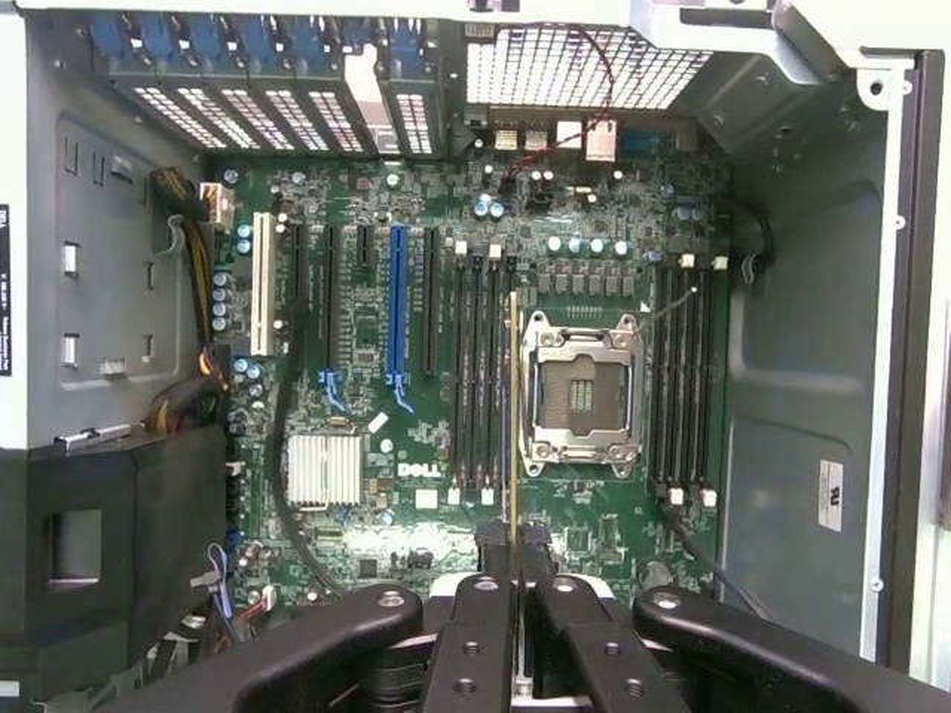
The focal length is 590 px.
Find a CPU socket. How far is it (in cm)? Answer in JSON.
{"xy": [583, 375], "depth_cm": 36.5}
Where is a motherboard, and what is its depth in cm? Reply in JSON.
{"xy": [440, 259], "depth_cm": 36.3}
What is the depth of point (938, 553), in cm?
22.0
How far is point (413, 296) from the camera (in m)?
0.36
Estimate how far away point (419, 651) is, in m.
0.10
